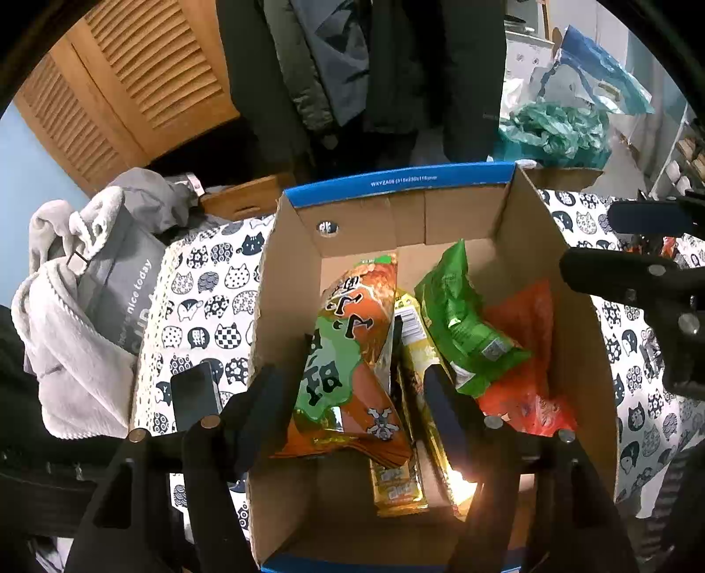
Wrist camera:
- the surface at (208, 449) z distance from camera: 58 mm
- the surface at (151, 318) z distance from camera: 333 mm
- the surface at (480, 423) z distance from camera: 72 mm
- the surface at (266, 290) z distance from camera: 189 mm
- the surface at (263, 124) z distance from camera: 440 mm
